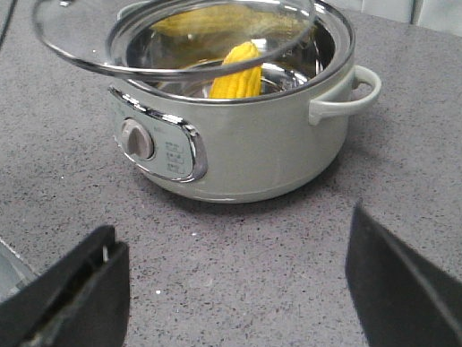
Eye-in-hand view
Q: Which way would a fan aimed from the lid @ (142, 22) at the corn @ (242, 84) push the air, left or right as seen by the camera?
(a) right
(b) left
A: (a)
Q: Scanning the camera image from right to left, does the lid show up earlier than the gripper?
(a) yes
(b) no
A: (b)
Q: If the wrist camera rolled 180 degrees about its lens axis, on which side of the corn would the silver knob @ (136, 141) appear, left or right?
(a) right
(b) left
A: (a)
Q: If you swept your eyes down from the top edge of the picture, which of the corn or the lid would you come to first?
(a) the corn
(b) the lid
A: (b)
